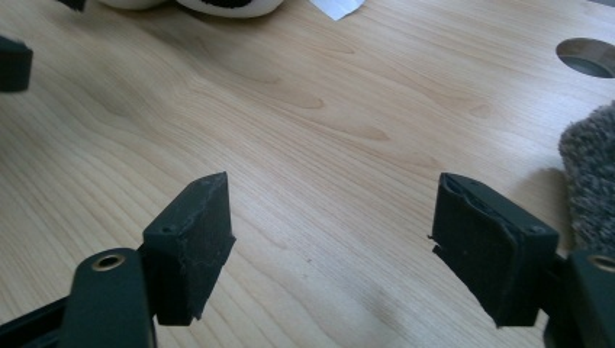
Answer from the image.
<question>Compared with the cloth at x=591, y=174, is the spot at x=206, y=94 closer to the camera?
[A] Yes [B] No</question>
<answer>B</answer>
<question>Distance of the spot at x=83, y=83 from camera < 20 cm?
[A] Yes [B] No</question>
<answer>B</answer>
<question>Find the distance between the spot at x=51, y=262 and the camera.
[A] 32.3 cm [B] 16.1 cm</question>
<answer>B</answer>
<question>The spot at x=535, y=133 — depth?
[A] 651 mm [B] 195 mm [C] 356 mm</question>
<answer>B</answer>
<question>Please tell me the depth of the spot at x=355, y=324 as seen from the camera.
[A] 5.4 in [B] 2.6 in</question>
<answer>A</answer>
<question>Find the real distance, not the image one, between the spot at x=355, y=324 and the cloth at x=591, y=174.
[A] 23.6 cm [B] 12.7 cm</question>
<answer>B</answer>
